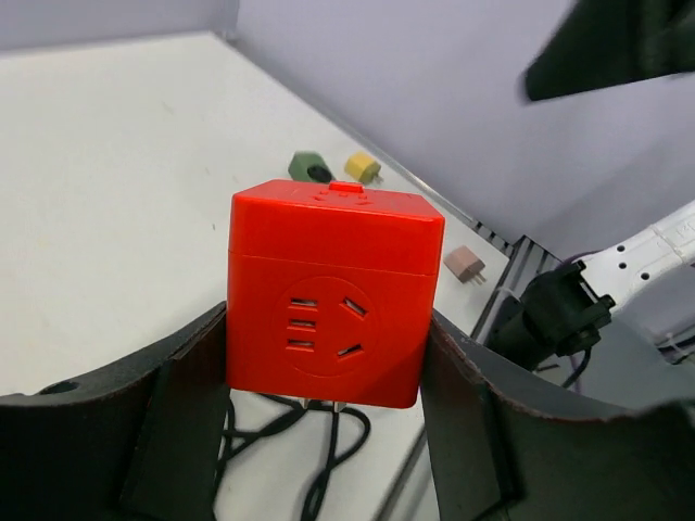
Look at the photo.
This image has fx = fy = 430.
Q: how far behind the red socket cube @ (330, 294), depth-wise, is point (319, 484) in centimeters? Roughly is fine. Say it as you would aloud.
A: Twenty-four centimetres
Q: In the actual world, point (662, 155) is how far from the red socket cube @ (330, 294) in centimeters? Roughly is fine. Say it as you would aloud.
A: Sixty-nine centimetres
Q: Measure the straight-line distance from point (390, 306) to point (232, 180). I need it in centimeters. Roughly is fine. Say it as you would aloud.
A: Forty-nine centimetres
